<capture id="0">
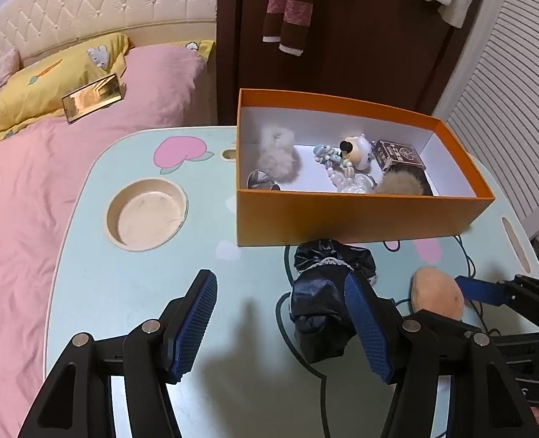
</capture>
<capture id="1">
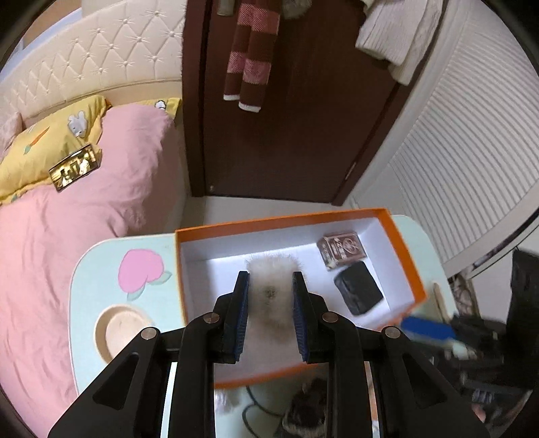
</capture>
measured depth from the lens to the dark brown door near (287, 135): 28.2 inches
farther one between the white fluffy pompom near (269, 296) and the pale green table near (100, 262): the pale green table
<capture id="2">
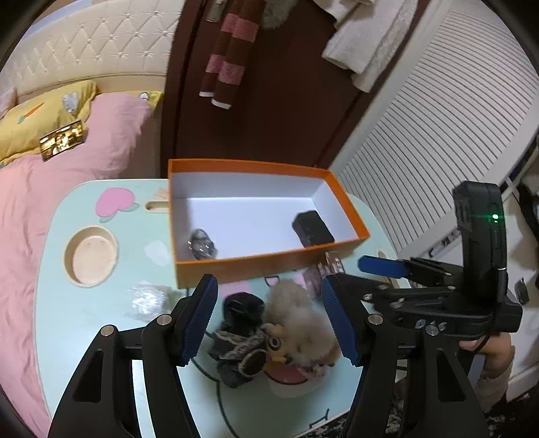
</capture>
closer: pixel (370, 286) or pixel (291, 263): pixel (370, 286)
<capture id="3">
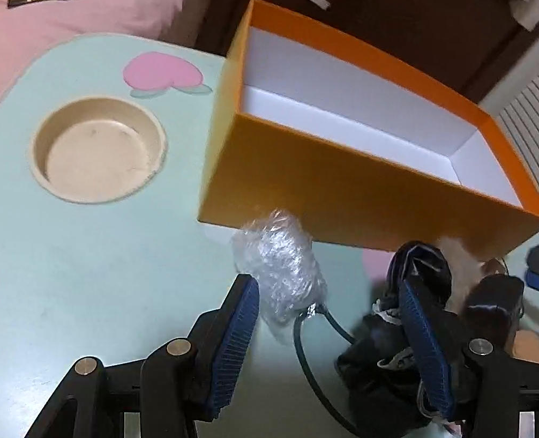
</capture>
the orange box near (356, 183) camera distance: 5.3 inches
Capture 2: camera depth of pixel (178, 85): 21.7 inches
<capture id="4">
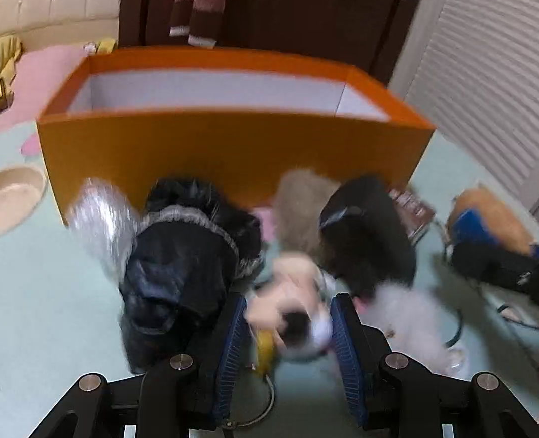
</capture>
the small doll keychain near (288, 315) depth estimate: 4.0 inches
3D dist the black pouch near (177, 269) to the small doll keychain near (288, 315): 1.6 inches
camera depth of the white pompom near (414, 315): 4.6 inches
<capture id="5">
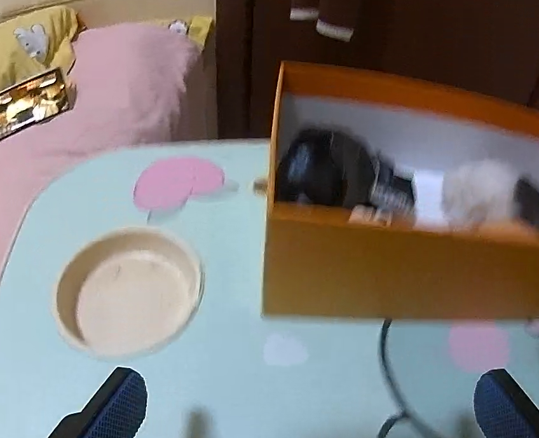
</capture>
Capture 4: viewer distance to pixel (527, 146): 17.3 inches
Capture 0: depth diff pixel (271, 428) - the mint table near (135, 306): -1.5 inches
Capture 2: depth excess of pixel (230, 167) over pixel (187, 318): 6.8 inches
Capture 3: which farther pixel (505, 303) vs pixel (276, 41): pixel (276, 41)
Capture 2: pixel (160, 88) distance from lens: 21.6 inches
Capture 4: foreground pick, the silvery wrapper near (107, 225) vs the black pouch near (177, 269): the black pouch
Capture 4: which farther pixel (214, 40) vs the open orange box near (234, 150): pixel (214, 40)
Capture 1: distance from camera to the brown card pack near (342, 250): 9.3 inches
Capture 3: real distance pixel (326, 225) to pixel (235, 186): 2.2 inches
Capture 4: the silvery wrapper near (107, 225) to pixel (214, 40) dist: 24.7 inches
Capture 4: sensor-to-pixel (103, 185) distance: 5.2 inches
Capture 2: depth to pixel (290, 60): 21.4 inches
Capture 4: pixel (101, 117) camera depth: 4.7 inches
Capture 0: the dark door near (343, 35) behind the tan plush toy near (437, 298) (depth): 16.6 inches
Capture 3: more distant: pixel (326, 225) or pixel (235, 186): pixel (326, 225)
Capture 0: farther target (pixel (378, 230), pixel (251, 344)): pixel (378, 230)
